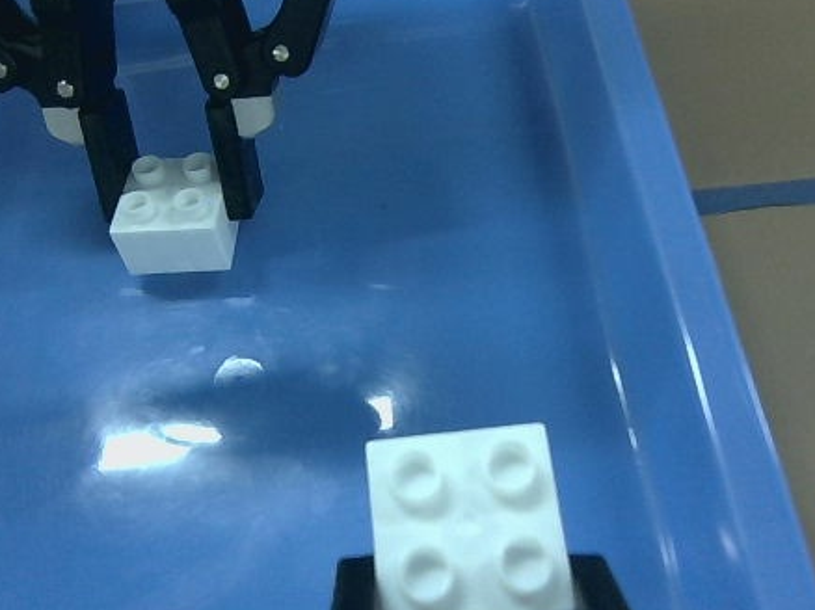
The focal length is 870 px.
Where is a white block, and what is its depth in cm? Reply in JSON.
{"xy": [464, 503], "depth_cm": 14.2}
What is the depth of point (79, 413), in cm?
25.0
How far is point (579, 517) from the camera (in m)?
0.224
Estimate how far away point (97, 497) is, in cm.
23.7
